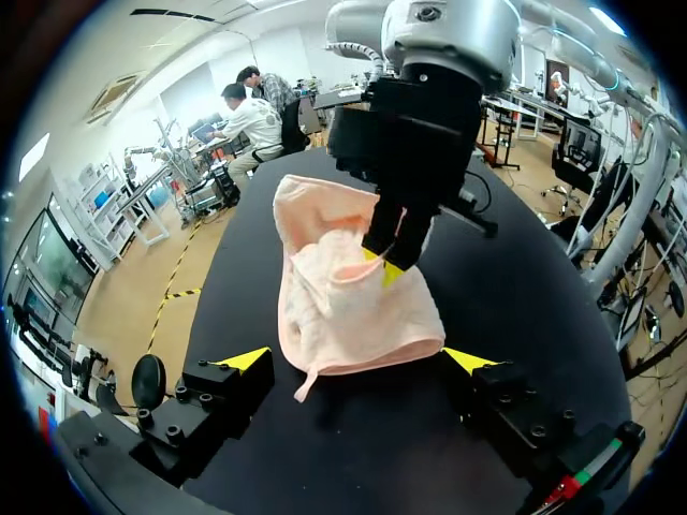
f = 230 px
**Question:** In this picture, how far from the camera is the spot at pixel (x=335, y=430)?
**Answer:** Around 0.20 m

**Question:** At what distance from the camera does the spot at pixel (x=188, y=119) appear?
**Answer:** Around 3.18 m

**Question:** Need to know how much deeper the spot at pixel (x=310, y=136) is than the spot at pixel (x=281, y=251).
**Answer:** Around 2.25 m

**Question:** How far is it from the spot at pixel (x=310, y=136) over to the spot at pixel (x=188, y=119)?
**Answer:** Around 3.41 m

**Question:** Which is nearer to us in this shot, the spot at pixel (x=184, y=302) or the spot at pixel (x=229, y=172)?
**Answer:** The spot at pixel (x=184, y=302)

